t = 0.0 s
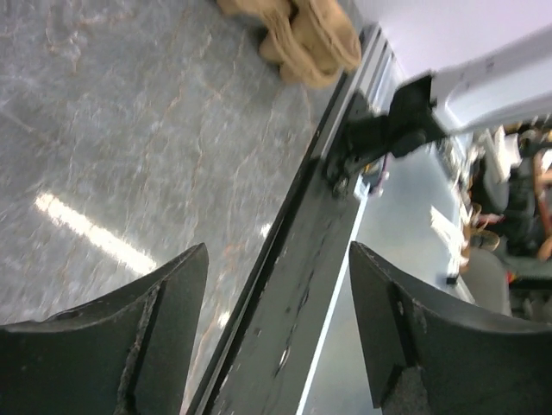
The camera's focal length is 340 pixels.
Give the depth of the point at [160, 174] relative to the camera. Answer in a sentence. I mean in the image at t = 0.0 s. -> From the lens, the point at [160, 174] is about 0.30 m away.
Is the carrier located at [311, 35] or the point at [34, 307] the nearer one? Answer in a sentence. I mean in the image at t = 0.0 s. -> Of the carrier located at [311, 35] and the point at [34, 307], the one in front from the camera's view is the point at [34, 307].
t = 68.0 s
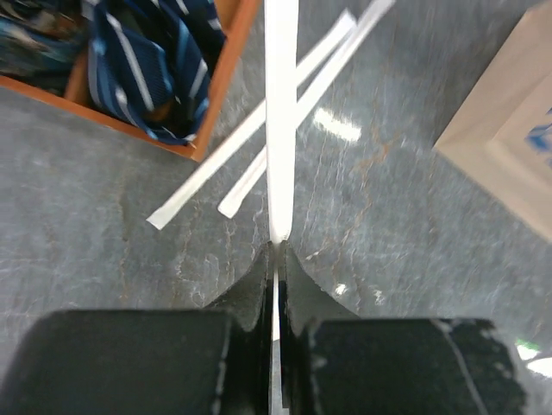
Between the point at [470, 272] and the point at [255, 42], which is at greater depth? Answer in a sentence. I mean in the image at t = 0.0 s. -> Comparing the point at [255, 42] and the point at [470, 272], the more distant object is the point at [470, 272].
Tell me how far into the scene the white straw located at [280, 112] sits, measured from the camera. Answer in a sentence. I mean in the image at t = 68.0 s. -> Measured from the camera, the white straw located at [280, 112] is 0.13 m away.
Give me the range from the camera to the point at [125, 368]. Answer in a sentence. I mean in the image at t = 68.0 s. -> The range from the camera to the point at [125, 368] is 0.03 m.
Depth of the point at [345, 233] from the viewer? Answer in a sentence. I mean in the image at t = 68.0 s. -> The point at [345, 233] appears at a camera distance of 0.31 m.
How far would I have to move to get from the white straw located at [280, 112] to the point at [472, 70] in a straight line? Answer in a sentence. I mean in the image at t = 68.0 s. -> The distance of the white straw located at [280, 112] from the point at [472, 70] is about 0.27 m.
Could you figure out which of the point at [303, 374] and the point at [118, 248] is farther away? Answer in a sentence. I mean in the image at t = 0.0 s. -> Between the point at [303, 374] and the point at [118, 248], the greater distance from the camera belongs to the point at [303, 374].
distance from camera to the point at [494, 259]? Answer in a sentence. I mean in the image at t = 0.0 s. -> The point at [494, 259] sits 1.26 m from the camera.
